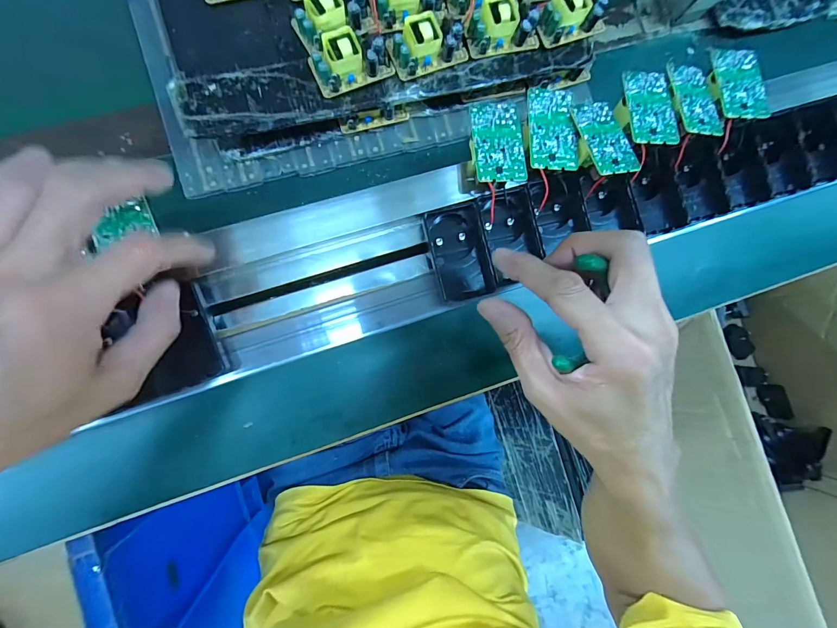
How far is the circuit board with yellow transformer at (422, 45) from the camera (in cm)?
29.1
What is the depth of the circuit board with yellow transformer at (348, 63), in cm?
28.3
